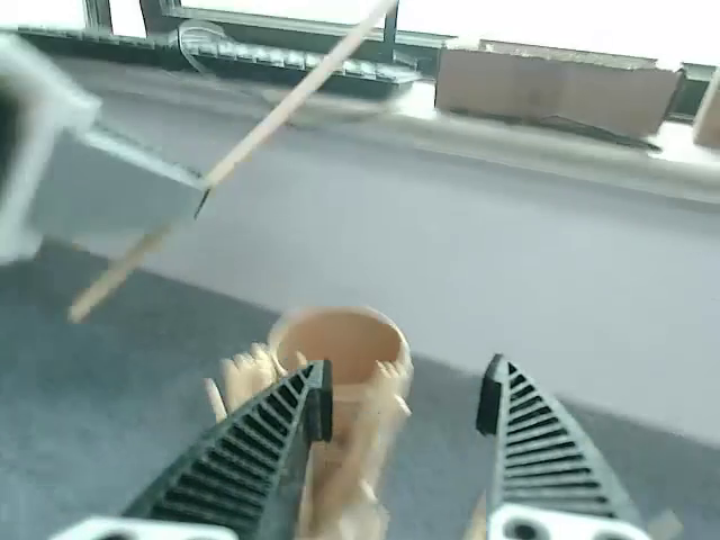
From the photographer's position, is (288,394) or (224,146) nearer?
(288,394)

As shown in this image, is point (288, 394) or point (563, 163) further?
point (563, 163)

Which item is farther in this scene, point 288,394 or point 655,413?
point 655,413

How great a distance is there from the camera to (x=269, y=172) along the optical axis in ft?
1.795

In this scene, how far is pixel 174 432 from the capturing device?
1.398 ft

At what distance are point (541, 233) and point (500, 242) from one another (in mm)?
39

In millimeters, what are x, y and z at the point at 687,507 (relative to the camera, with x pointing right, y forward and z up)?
(253, 405, -190)

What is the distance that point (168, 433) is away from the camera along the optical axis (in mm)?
424

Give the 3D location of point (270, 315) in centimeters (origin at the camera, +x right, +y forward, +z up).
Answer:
(-11.7, 58.7, -5.2)

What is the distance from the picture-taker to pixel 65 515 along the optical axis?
347 millimetres

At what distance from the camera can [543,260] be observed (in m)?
0.479

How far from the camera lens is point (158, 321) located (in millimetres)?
556

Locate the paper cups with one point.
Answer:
[339, 350]

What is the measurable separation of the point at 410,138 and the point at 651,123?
20.1 cm

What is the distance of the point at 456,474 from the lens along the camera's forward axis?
41.1cm

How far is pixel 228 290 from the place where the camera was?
2.084 ft

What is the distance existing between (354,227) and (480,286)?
5.68 inches

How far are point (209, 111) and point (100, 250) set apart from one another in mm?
261
